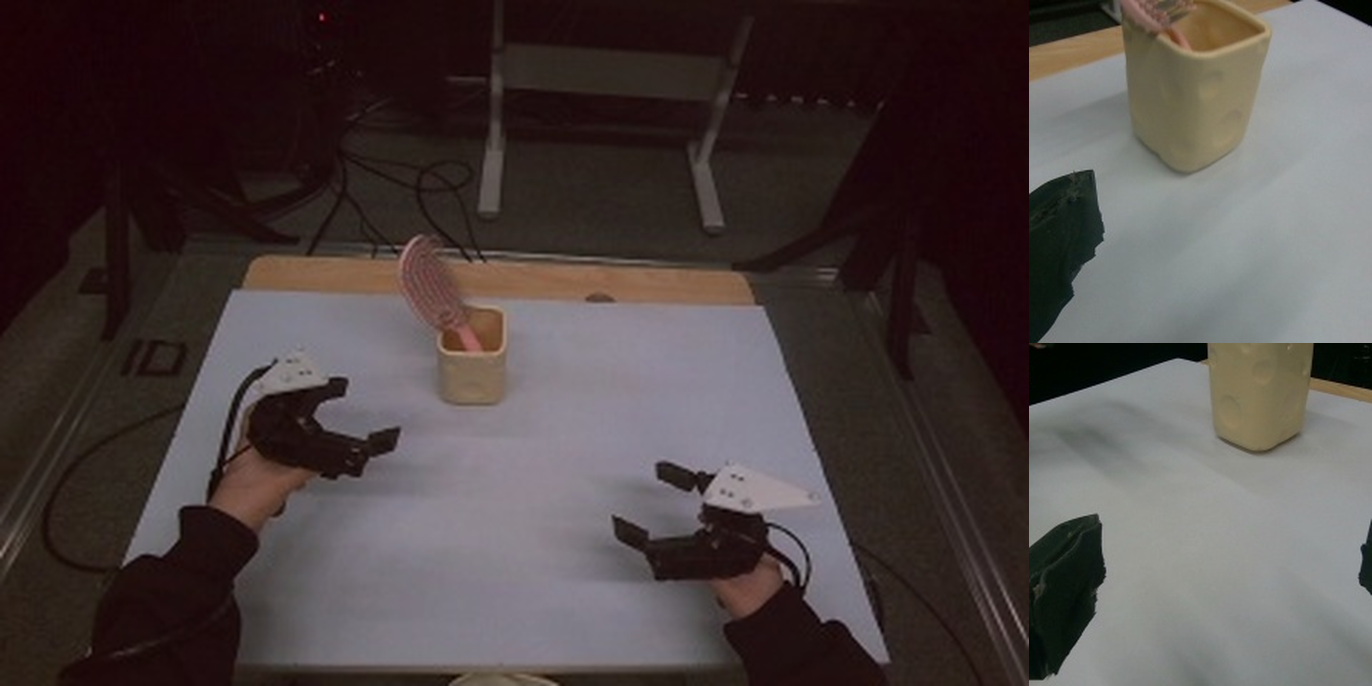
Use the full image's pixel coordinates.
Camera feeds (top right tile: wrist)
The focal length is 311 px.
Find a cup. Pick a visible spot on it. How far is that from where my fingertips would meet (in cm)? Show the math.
Where the fingertips would meet: pixel (1249, 192), depth ≈ 11.4 cm
Cup: pixel (1196, 92), depth ≈ 19.3 cm
Forward = object depth - fingertip depth = 19.3 - 11.4 = 7.9 cm
Right of the fingertips ≈ -2.6 cm
Down from the fingertips ≈ -5.7 cm
Straight-line distance = sqrt(forward^2 + right^2 + down^2) = sqrt(7.9^2 + (-2.6)^2 + (-5.7)^2) = 10.1 cm
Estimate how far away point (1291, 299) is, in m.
0.206
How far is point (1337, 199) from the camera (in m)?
0.269
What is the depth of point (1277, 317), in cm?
19.7
